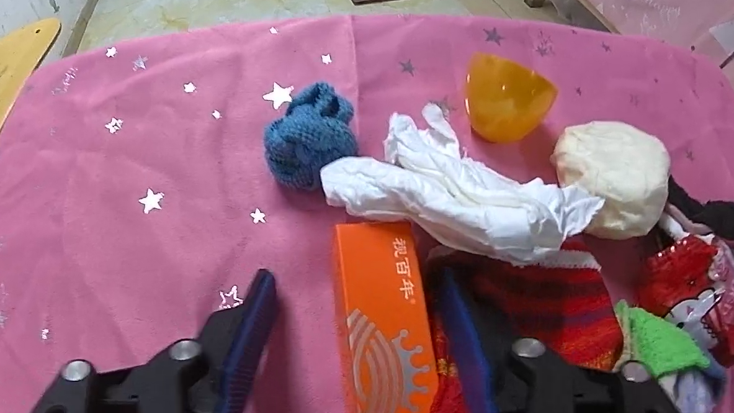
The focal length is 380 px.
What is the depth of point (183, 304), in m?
0.122
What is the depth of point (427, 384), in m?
0.090
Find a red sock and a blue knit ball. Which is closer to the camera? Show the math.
Red sock: at (539, 306), depth ≈ 10.9 cm
Blue knit ball: at (309, 145), depth ≈ 13.0 cm
Comparison: 10.9 < 13.0
Answer: red sock
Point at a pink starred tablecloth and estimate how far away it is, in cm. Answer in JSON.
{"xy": [117, 230], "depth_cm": 13.5}
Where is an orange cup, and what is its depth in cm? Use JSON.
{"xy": [509, 97], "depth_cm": 14.3}
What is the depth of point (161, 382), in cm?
6.5
